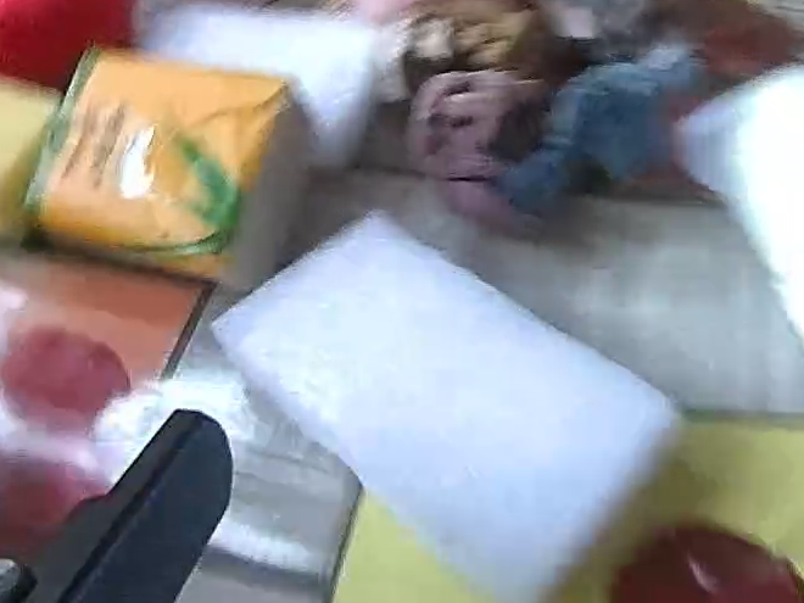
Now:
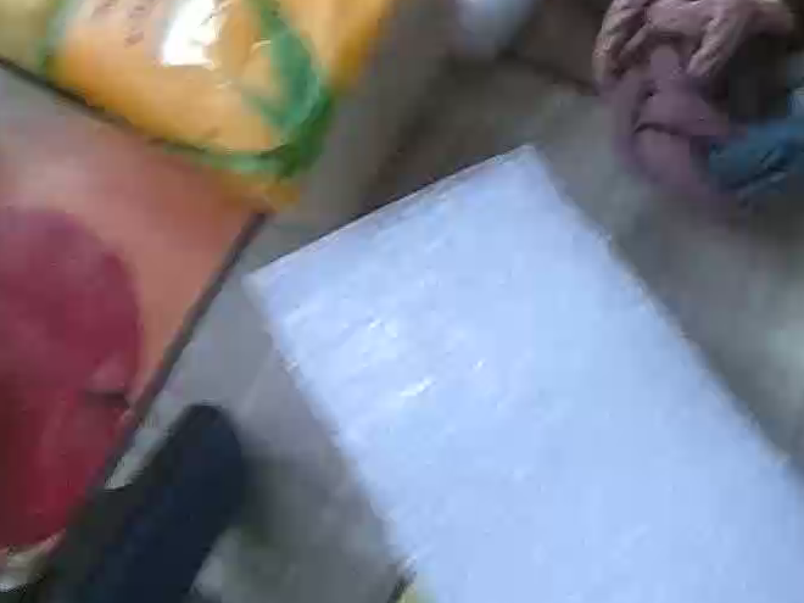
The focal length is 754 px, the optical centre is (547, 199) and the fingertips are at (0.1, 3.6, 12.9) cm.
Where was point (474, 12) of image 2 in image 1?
[325, 136]
